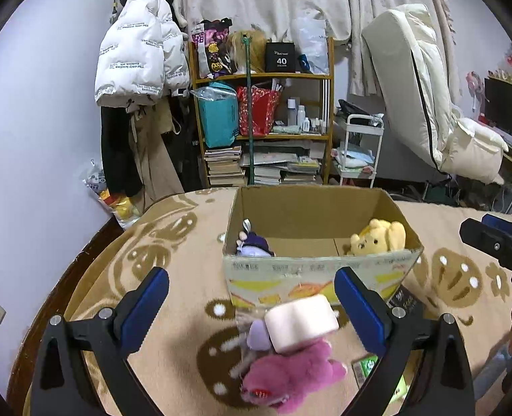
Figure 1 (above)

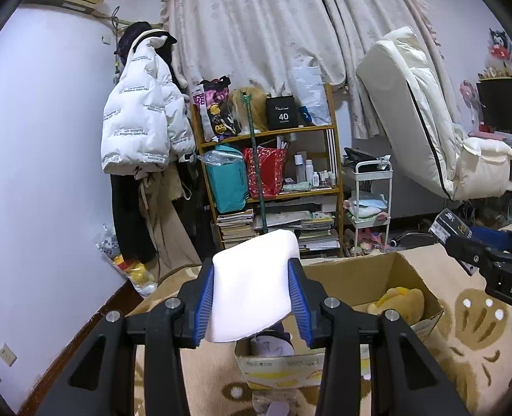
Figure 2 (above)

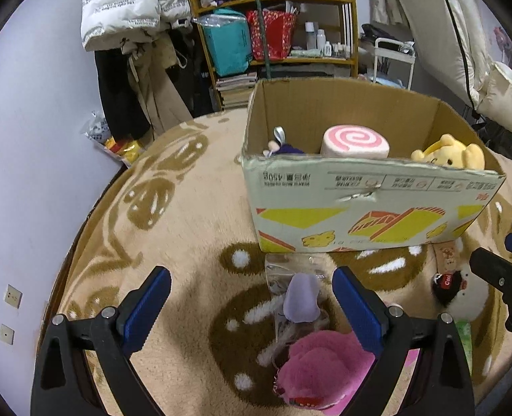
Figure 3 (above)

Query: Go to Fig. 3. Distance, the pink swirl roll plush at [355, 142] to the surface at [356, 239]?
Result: Somewhere around 10.3 cm.
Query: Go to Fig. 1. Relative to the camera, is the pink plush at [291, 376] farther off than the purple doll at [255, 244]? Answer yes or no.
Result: no
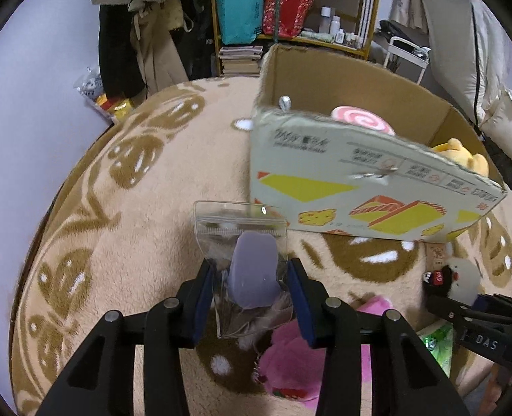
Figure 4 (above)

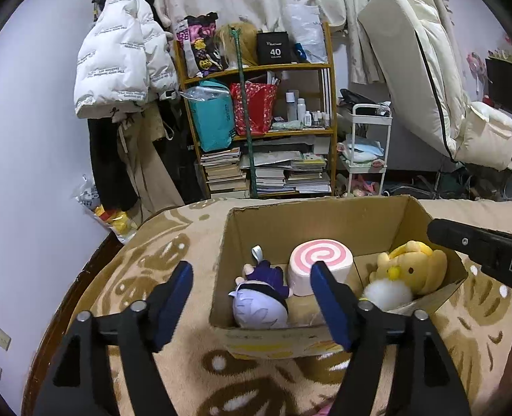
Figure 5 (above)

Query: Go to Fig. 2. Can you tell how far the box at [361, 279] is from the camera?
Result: 28.5 cm or so.
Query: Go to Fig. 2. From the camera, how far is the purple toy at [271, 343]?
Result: I'd estimate 21.5 cm.
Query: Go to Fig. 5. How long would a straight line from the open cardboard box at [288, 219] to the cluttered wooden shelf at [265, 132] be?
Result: About 76.2 cm.
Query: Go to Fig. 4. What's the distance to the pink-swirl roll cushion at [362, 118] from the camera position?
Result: It's 18.2 cm away.
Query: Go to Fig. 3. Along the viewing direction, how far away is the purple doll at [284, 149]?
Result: That's 20.6 cm.
